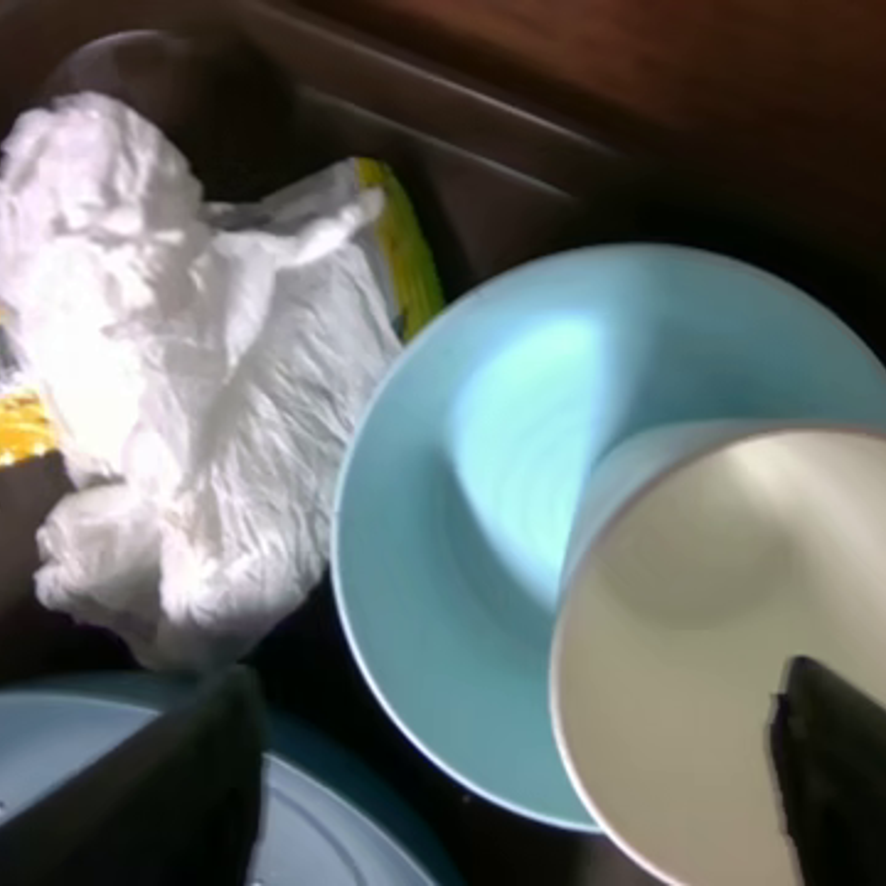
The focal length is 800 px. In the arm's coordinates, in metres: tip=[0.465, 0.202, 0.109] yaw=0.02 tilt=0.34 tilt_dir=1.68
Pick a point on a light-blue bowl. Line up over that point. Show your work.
Light-blue bowl: pixel (623, 340)
Where the gripper would land: (521, 538)
Offset right in the picture: about 0.022 m
Offset up in the picture: about 0.049 m
Picture right, in the arm's axes = (cos(yaw), sin(yaw)) = (cos(0.02), sin(0.02)) = (1.000, 0.020)
Picture up, in the arm's axes = (-sin(yaw), cos(yaw)) = (-0.020, 1.000)
Move = offset right * picture right + offset up * picture up = 0.022 * (1.000, 0.020) + 0.049 * (-0.020, 1.000) = (0.021, 0.049) m
New position = tip + move = (0.465, 0.202) + (0.021, 0.049) = (0.486, 0.251) m
Length of the move = sqrt(0.021^2 + 0.049^2) = 0.053 m
Lined up to begin with (within 0.02 m)? 0.053 >= 0.02, so no
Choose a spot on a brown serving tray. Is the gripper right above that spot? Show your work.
Brown serving tray: pixel (279, 97)
Where the gripper would land: (521, 538)
Offset right in the picture: about -0.060 m
Offset up in the picture: about 0.110 m
Picture right, in the arm's axes = (cos(yaw), sin(yaw)) = (cos(0.02), sin(0.02)) = (1.000, 0.020)
Picture up, in the arm's axes = (-sin(yaw), cos(yaw)) = (-0.020, 1.000)
Move = offset right * picture right + offset up * picture up = -0.060 * (1.000, 0.020) + 0.110 * (-0.020, 1.000) = (-0.062, 0.109) m
New position = tip + move = (0.465, 0.202) + (-0.062, 0.109) = (0.403, 0.311) m
Length of the move = sqrt((-0.062)^2 + 0.109^2) = 0.125 m
Lined up (within 0.02 m)? 0.125 >= 0.02, so no
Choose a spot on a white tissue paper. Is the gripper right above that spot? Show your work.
White tissue paper: pixel (207, 343)
Where the gripper would land: (521, 538)
Offset right in the picture: about -0.059 m
Offset up in the picture: about 0.048 m
Picture right, in the arm's axes = (cos(yaw), sin(yaw)) = (cos(0.02), sin(0.02)) = (1.000, 0.020)
Picture up, in the arm's axes = (-sin(yaw), cos(yaw)) = (-0.020, 1.000)
Move = offset right * picture right + offset up * picture up = -0.059 * (1.000, 0.020) + 0.048 * (-0.020, 1.000) = (-0.060, 0.047) m
New position = tip + move = (0.465, 0.202) + (-0.060, 0.047) = (0.405, 0.249) m
Length of the move = sqrt((-0.060)^2 + 0.047^2) = 0.076 m
Lined up (within 0.02 m)? 0.076 >= 0.02, so no
